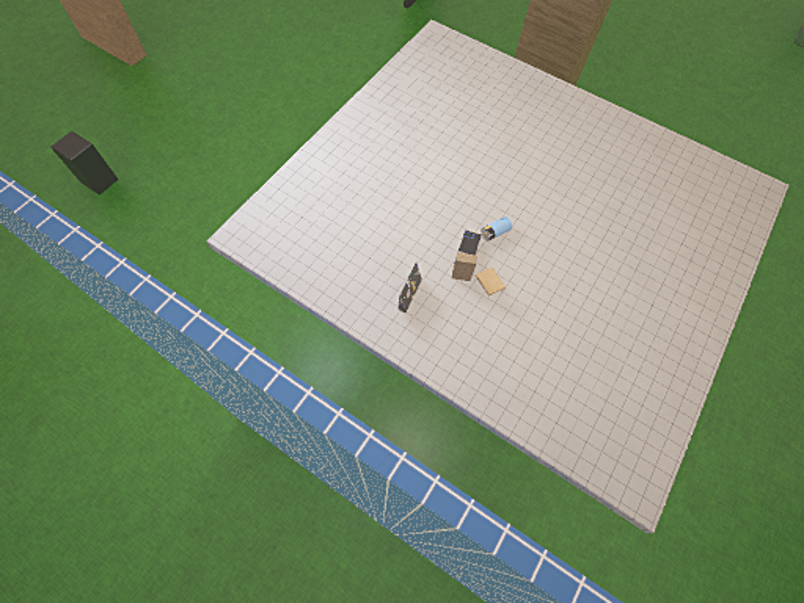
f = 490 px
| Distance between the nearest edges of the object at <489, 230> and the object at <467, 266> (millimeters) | 85 |
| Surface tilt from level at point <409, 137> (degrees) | 0 |
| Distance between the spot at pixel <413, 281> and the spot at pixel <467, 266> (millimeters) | 112 |
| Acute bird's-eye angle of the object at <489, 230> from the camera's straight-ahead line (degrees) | 55 |
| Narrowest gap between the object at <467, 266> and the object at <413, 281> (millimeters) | 62 |
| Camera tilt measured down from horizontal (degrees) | 64 |
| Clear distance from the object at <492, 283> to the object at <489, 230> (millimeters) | 62 |
